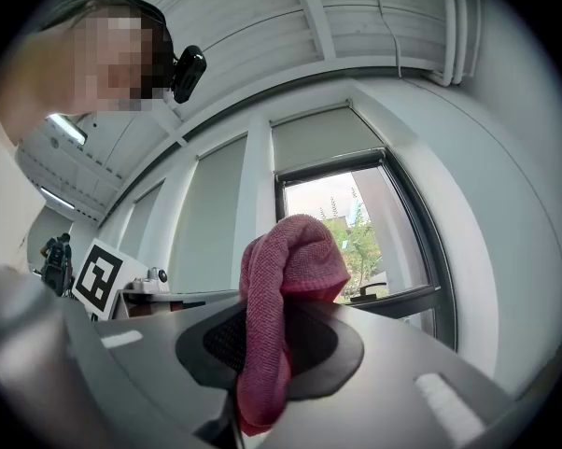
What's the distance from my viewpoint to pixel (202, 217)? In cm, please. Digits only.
93.3

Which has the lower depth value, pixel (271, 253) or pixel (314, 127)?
pixel (271, 253)

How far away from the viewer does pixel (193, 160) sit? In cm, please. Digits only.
130.5

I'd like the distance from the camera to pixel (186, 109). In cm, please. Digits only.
109.4

